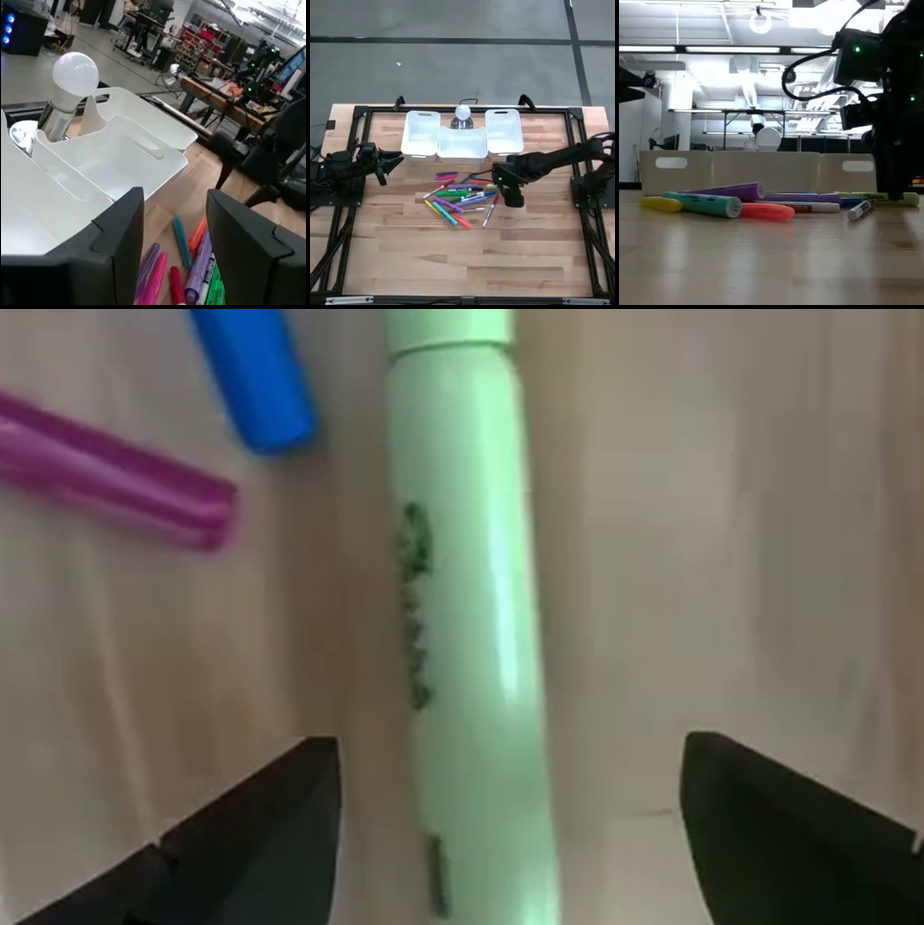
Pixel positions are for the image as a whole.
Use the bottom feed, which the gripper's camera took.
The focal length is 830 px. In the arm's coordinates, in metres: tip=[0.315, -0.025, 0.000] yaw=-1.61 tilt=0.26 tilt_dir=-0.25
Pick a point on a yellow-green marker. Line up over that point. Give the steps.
Yellow-green marker: pixel (466, 676)
Where the gripper would land: (522, 766)
Gap right in the picture: about -0.008 m
Gap up in the picture: about 0.013 m
Picture right, in the arm's axes = (cos(yaw), sin(yaw)) = (cos(-1.61), sin(-1.61)) = (-0.039, -0.999)
Picture up, in the arm's axes = (-sin(yaw), cos(yaw)) = (0.999, -0.039)
Move = gap right * picture right + gap up * picture up = -0.008 * (-0.039, -0.999) + 0.013 * (0.999, -0.039) = (0.013, 0.007) m
Target = tip + move = (0.315, -0.025) + (0.013, 0.007) = (0.328, -0.018) m
Length of the move = sqrt(0.013^2 + 0.007^2) = 0.015 m
Lined up already (within 0.02 m)? 0.015 < 0.02, so yes
